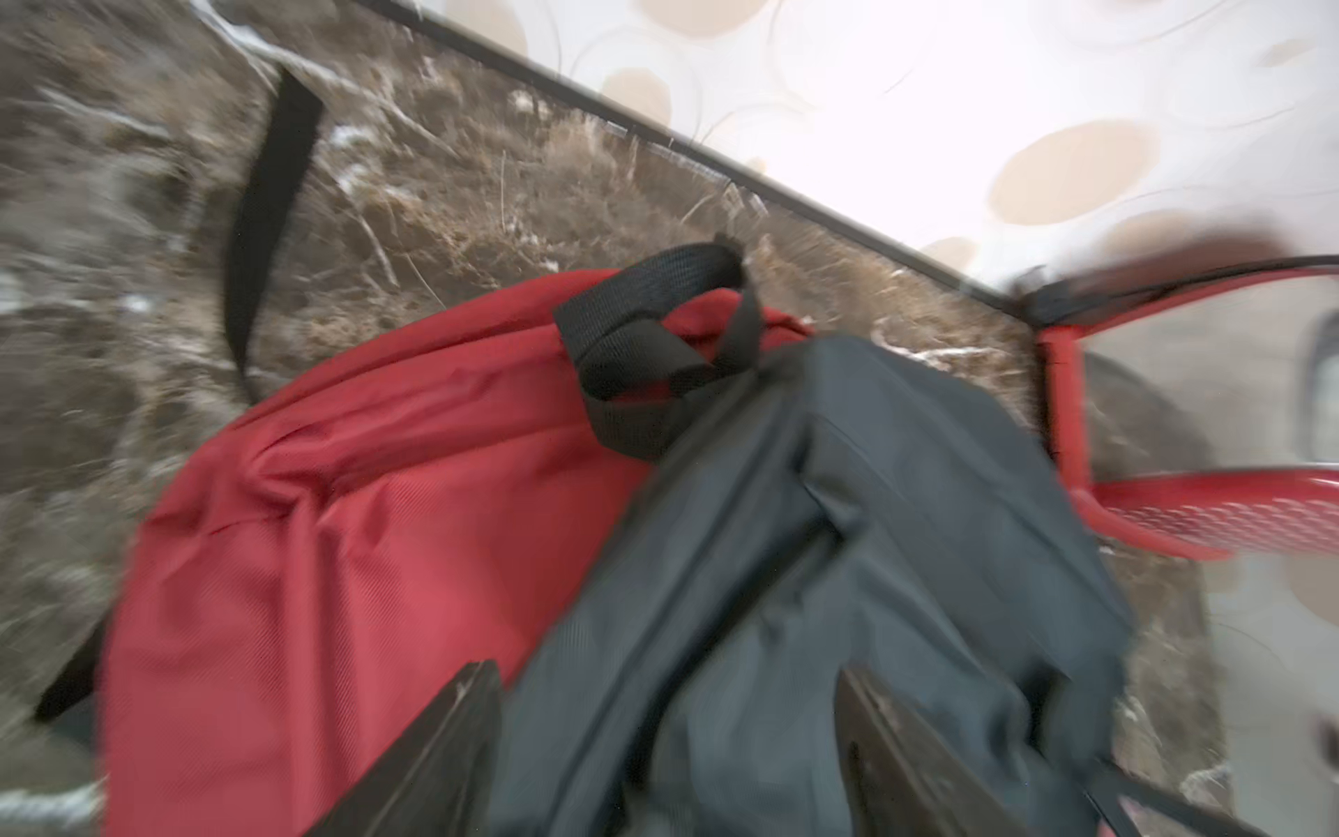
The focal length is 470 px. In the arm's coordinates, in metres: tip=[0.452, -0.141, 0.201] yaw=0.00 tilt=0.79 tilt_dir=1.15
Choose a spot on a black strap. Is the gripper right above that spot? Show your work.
Black strap: pixel (625, 353)
Spot straight below the gripper: (585, 626)
Offset right in the picture ≈ 0.018 m
Offset up in the picture ≈ 0.101 m
Picture right, in the arm's axes = (cos(yaw), sin(yaw)) = (cos(0.00), sin(0.00)) = (1.000, 0.000)
Picture up, in the arm's axes = (-sin(yaw), cos(yaw)) = (0.000, 1.000)
Move = offset right × picture right + offset up × picture up = 0.018 × (1.000, 0.000) + 0.101 × (0.000, 1.000) = (0.018, 0.101) m
Target = tip + move = (0.452, -0.141) + (0.018, 0.101) = (0.470, -0.040) m
Distance to move = √(0.018² + 0.101²) = 0.103 m
Lined up (within 0.02 m)? 0.103 ≥ 0.02, so no
